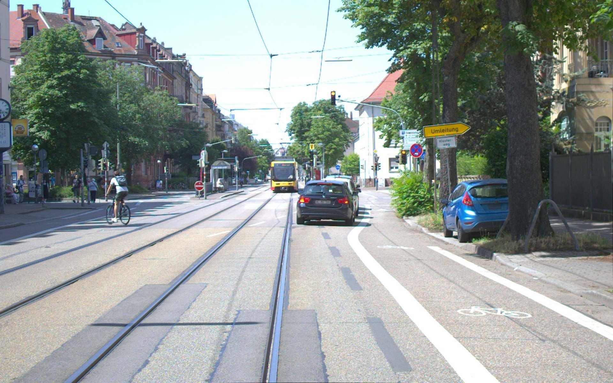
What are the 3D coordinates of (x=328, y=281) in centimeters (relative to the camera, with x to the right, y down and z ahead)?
(34, 133, 1558)

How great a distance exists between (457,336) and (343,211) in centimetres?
2317

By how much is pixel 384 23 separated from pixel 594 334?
30.7 metres

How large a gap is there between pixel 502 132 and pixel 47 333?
36.0 m

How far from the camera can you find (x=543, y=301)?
1365 centimetres

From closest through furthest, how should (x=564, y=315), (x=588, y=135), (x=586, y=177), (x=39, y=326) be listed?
(x=39, y=326) < (x=564, y=315) < (x=586, y=177) < (x=588, y=135)

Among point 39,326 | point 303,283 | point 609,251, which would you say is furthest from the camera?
point 609,251

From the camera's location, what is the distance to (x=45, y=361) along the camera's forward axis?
355 inches

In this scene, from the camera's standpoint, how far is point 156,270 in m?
17.7

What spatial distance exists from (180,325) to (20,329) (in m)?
1.58

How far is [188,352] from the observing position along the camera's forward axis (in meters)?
9.27

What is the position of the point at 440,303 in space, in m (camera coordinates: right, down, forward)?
(1.65, 1.39, 13.26)

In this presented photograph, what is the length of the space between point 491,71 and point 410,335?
3397 centimetres

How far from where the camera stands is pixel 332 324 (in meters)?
11.2

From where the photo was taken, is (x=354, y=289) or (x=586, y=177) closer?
(x=354, y=289)

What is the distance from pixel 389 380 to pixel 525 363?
1365 millimetres

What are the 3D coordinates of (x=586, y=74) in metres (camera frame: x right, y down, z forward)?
(12.27, -4.88, 47.59)

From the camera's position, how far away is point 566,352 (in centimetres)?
948

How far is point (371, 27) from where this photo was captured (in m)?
43.9

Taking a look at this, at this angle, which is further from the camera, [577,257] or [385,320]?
[577,257]

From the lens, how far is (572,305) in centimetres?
1326

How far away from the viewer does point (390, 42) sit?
43.7m

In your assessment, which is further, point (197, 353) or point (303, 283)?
point (303, 283)
